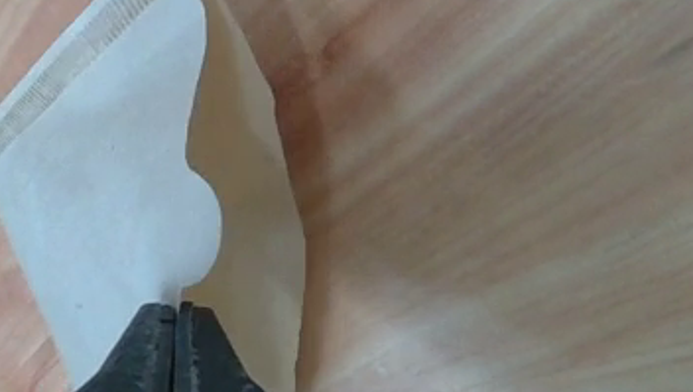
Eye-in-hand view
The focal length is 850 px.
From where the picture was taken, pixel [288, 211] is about 6 inches away.
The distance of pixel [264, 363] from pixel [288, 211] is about 1 inch.
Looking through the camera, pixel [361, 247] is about 6 inches away.
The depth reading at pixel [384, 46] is 6 inches.
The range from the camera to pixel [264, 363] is 6 inches.
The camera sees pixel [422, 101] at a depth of 6 inches.
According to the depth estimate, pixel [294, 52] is 6 inches from the camera.
